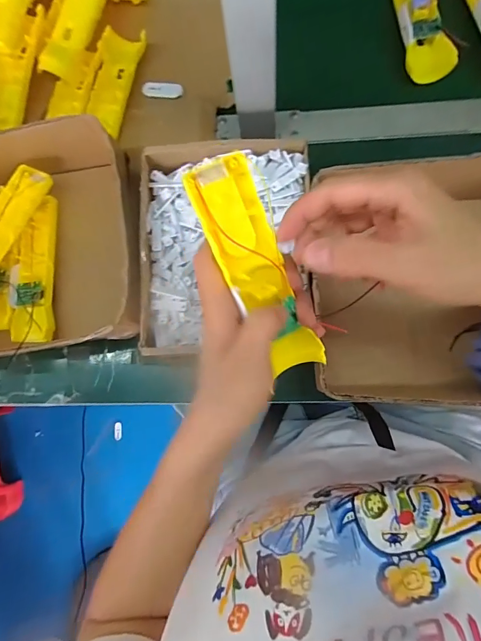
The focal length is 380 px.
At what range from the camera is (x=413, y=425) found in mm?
517

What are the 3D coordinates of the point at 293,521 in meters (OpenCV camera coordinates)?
(0.035, 0.133, 0.250)

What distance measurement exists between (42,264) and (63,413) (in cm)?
102.9

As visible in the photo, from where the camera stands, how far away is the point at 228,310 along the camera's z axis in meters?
0.249

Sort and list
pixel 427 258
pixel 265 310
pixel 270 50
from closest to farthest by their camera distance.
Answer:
pixel 427 258 → pixel 265 310 → pixel 270 50

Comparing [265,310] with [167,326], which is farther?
[167,326]

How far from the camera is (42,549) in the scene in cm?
126.1

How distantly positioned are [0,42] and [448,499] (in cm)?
63.7

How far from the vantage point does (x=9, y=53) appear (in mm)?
450

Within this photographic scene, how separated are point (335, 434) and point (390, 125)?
0.377 m

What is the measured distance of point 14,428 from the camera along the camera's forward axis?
1.185 m

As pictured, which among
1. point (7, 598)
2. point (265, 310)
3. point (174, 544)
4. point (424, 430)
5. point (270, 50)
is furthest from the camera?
point (7, 598)

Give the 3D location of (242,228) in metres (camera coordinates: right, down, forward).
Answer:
(0.002, -0.062, 0.257)

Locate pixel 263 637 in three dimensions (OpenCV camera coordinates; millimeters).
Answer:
(12, 163, 195)

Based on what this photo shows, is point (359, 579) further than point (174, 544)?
No

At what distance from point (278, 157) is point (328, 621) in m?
0.371

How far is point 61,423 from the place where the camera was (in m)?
1.291

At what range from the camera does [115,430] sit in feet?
3.780

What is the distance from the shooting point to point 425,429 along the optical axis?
1.685ft

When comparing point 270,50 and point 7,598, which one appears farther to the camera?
point 7,598

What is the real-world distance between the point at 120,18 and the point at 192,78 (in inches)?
5.10

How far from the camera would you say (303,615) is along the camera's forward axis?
203 mm

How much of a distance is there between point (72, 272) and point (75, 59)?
255 mm
